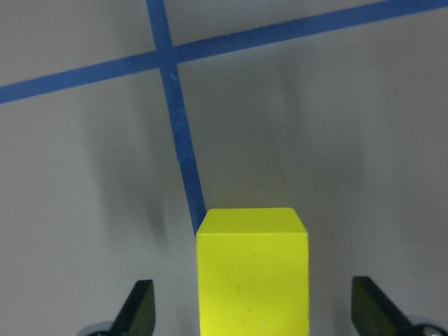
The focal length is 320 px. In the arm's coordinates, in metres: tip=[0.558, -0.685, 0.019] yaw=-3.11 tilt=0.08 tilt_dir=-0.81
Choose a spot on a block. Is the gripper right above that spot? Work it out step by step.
Block: at (253, 250)
Going straight down, the gripper lands at: (251, 285)
Gap right in the picture ≈ 0.001 m
Gap up in the picture ≈ 0.025 m
Picture right, in the arm's axes = (cos(yaw), sin(yaw)) = (cos(-3.11), sin(-3.11)) = (-1.000, -0.032)
Picture up, in the arm's axes = (-sin(yaw), cos(yaw)) = (0.032, -1.000)
Move = gap right · picture right + gap up · picture up = 0.001 · (-1.000, -0.032) + 0.025 · (0.032, -1.000) = (0.000, -0.025) m
New position = tip + move = (0.558, -0.685) + (0.000, -0.025) = (0.558, -0.710) m
Distance to move = √(0.000² + (-0.025)²) = 0.025 m
Lined up (within 0.02 m)? 0.025 ≥ 0.02, so no
